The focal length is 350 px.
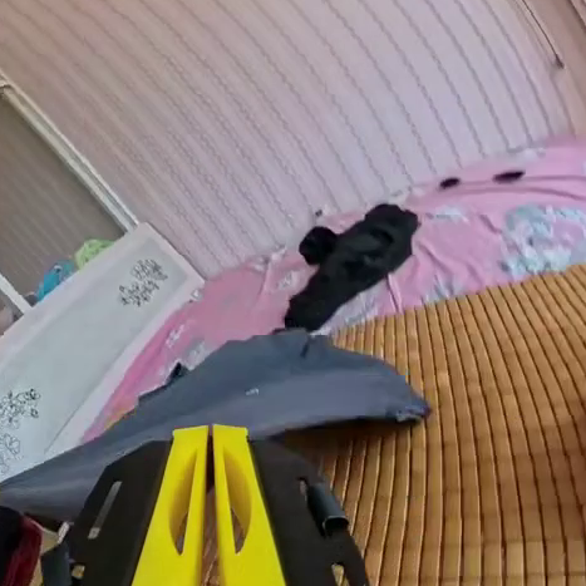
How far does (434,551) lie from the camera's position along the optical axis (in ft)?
1.073

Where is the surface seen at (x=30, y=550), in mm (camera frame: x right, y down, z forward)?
(-613, 566, 511)

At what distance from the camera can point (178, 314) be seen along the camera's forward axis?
1.823 metres

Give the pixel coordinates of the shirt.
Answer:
(255, 390)

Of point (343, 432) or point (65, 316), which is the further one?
point (65, 316)

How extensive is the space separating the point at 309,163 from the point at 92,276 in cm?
118.1

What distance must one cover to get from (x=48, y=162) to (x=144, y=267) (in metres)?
0.961

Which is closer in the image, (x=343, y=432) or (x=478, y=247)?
(x=343, y=432)

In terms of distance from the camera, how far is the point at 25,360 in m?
1.110

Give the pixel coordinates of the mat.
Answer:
(543, 566)

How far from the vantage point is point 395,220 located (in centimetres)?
124.7

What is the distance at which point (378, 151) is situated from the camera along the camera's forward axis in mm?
1690

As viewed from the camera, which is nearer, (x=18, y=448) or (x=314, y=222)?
(x=18, y=448)

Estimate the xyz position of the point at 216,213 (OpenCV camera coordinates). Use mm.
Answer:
(-404, -454, 1997)

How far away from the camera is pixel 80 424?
1.141m

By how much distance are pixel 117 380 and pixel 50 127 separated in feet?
5.426

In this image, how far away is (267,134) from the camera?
68.81 inches

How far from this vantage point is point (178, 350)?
141.3 cm

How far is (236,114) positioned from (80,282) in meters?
1.111
